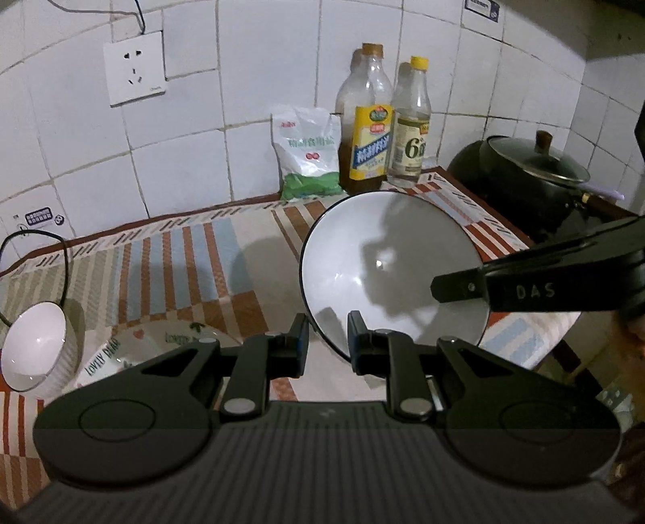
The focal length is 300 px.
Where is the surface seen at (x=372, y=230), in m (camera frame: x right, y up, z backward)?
(0.031, 0.012, -0.197)

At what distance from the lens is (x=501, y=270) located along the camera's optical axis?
0.123 metres

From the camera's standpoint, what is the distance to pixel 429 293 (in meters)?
0.191

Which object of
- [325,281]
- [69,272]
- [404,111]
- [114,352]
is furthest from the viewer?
[404,111]

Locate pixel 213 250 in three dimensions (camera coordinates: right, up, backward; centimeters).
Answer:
(-15.6, -0.2, -40.0)

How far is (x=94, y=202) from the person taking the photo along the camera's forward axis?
0.380 meters

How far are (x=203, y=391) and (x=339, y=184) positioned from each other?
490 millimetres

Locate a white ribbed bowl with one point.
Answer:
[36,351]

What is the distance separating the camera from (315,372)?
0.276 meters

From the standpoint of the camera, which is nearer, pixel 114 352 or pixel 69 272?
pixel 114 352

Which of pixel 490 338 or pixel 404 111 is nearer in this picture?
pixel 490 338

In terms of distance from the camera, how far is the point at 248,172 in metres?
0.484

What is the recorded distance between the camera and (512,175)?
48.9 centimetres

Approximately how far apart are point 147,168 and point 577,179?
76.8 cm

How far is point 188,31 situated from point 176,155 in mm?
193

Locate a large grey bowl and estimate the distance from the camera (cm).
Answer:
(387, 266), 19.9 cm

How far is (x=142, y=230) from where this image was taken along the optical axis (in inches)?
16.61

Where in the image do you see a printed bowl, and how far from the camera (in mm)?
(133, 351), 234 mm

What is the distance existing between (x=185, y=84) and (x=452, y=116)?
53.8cm

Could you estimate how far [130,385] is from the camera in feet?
0.191

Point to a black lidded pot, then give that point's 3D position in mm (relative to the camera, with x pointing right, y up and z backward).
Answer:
(536, 169), at (400, 149, -452)
